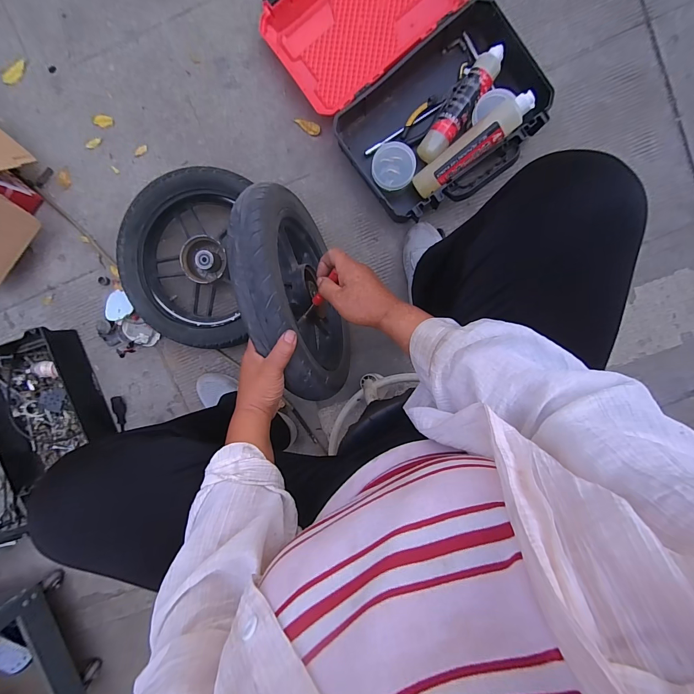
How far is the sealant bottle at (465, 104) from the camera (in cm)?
66.9
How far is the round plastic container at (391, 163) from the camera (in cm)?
68.7
